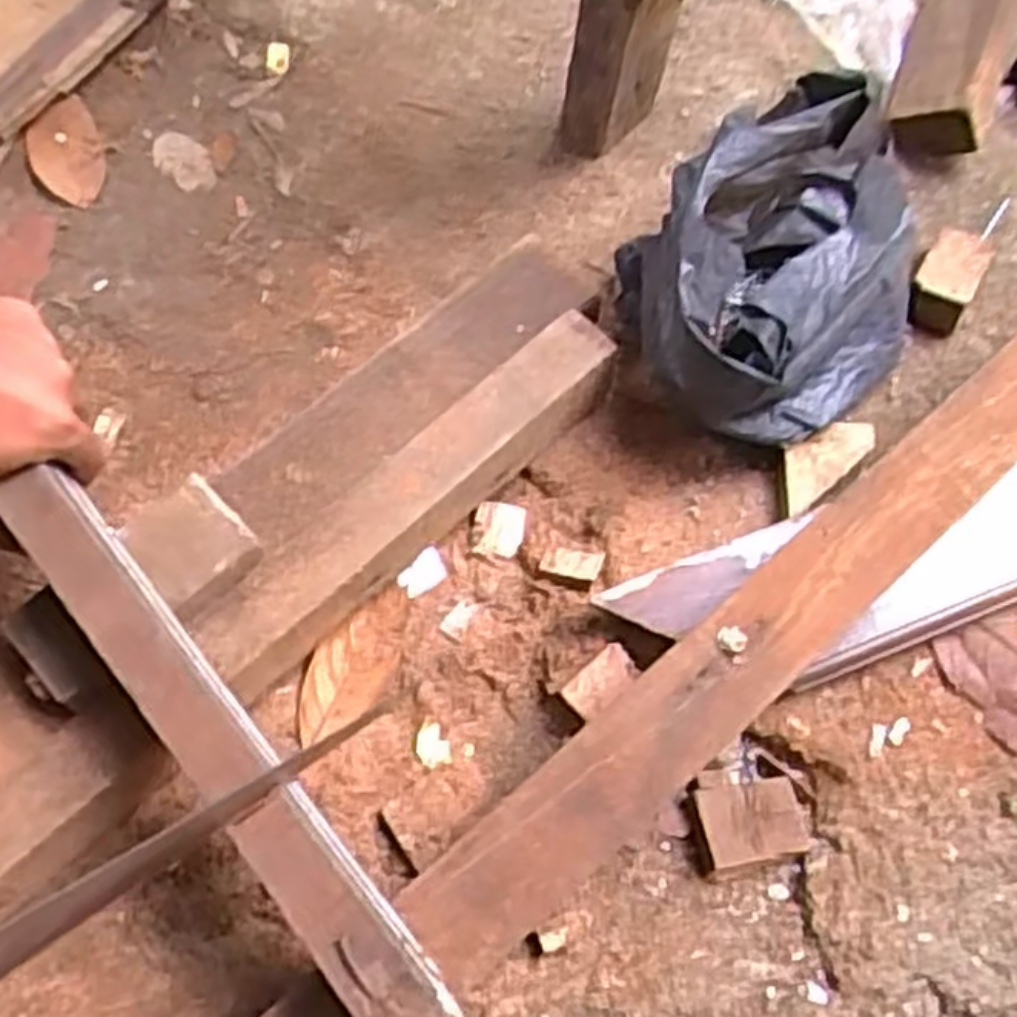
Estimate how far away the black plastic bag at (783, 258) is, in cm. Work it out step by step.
Edge pixels: (801, 76), (801, 441)
True size ≈ 21.1 cm
Size in the image = 441 - 76 = 365 px
Focal length ≈ 1080 px
Depth = focal length × true size / size in the image = 1080 × 21.1 / 365 = 62.4 cm
